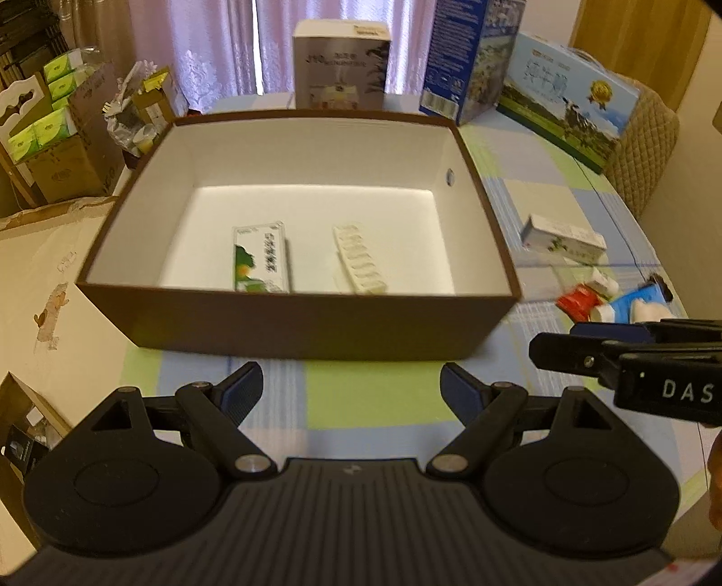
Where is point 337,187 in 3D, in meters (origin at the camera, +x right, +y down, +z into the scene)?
(-0.019, -0.128, 0.432)

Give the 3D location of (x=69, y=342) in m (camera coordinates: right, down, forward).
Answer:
(-0.636, 0.131, 0.548)

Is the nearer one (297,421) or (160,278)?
(297,421)

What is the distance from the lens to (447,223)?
376mm

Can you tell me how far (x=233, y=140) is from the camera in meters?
0.365

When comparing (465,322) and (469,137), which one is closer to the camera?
(465,322)

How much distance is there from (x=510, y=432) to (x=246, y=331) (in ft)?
0.695

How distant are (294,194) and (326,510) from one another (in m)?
0.412

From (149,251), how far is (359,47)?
0.366 metres

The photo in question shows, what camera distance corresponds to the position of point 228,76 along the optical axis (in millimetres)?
1249

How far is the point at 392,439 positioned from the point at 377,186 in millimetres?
314

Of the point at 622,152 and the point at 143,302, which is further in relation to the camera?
the point at 622,152

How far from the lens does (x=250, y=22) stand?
3.361ft

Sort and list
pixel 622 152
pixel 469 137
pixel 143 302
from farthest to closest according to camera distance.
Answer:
pixel 622 152, pixel 469 137, pixel 143 302

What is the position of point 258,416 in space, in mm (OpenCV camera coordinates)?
(-82, 114, 268)

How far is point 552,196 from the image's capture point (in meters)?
0.468

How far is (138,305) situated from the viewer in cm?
21.8

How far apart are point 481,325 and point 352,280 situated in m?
0.121

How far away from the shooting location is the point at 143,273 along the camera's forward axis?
0.304m

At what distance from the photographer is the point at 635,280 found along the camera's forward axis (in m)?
0.382

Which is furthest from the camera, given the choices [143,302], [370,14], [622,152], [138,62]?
[370,14]

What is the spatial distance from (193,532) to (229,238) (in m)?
0.371

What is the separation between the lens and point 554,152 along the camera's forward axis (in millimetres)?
555
